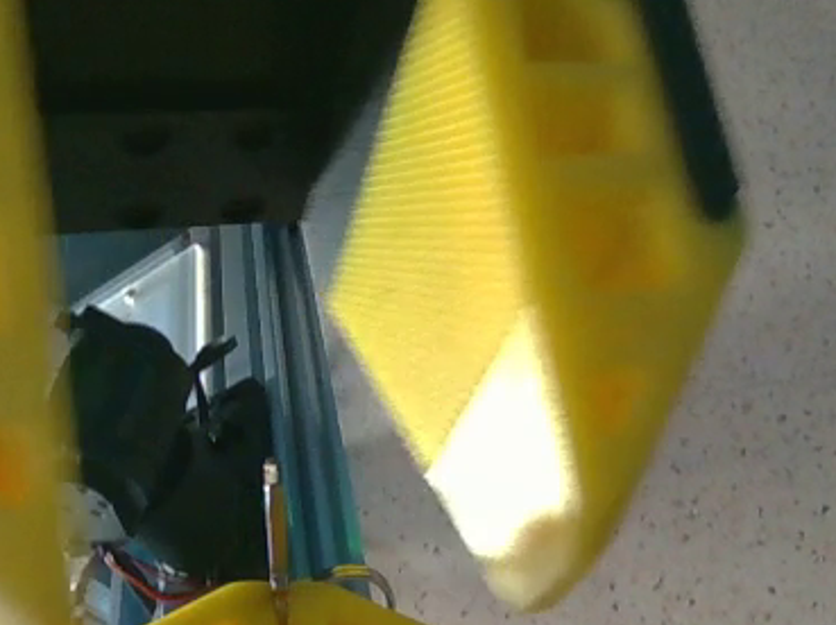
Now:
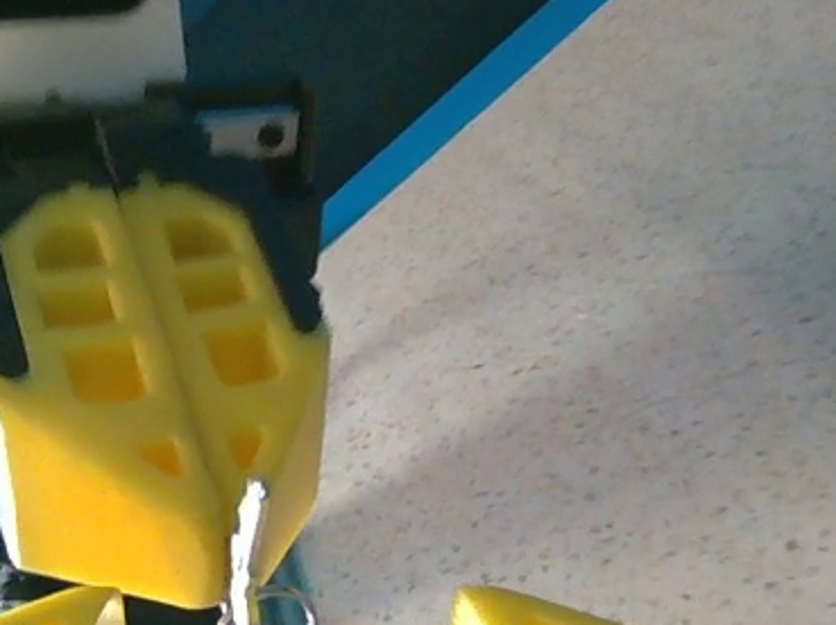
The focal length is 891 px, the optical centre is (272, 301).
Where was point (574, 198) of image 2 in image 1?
hidden
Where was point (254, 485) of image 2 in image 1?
moved
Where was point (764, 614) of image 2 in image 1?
out of view
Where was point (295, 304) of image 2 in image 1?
moved
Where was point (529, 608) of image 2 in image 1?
on the gripper
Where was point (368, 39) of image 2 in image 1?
out of view
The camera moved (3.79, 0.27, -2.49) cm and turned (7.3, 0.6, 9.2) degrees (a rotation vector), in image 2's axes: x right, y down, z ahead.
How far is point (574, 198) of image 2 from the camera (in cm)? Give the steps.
In image 1: hidden, so can't triangulate
Estimated depth ≈ 49.9 cm
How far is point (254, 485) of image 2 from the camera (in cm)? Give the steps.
In image 1: it moved, so can't triangulate
Estimated depth ≈ 11.3 cm
